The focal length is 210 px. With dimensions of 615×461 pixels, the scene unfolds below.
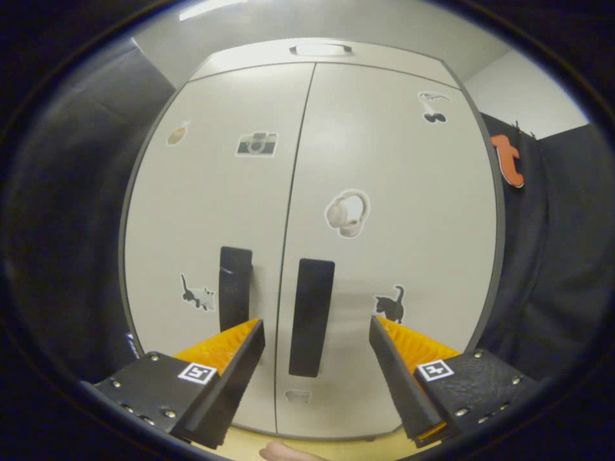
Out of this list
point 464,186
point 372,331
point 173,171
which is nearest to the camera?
point 372,331

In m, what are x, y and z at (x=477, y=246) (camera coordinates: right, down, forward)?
(0.199, 0.020, 0.179)

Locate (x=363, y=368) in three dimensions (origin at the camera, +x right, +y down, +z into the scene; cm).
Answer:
(6.7, 19.1, 19.0)

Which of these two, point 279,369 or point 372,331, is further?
point 279,369

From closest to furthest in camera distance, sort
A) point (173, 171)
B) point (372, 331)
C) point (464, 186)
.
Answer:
point (372, 331)
point (464, 186)
point (173, 171)

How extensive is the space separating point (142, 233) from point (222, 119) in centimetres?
21.3

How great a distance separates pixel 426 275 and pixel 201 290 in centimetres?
26.0

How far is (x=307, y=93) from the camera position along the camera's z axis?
219mm

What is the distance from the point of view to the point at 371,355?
190mm

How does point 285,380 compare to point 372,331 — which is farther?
point 285,380

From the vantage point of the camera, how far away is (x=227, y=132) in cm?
22.8

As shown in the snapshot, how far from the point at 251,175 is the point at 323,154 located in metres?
0.084

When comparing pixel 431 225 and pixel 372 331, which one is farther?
pixel 431 225

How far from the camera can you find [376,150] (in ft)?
0.666

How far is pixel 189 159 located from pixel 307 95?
0.186m

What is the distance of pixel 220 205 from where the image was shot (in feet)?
0.721

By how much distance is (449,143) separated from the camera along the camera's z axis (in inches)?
7.53

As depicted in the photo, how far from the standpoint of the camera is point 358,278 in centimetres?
19.7

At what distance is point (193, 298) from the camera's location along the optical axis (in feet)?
0.714

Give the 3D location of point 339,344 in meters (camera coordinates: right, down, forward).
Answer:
(0.034, 0.144, 0.195)

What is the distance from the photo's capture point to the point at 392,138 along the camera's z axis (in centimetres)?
20.2

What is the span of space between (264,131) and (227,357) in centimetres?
25.4

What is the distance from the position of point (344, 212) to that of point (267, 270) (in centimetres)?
10.4
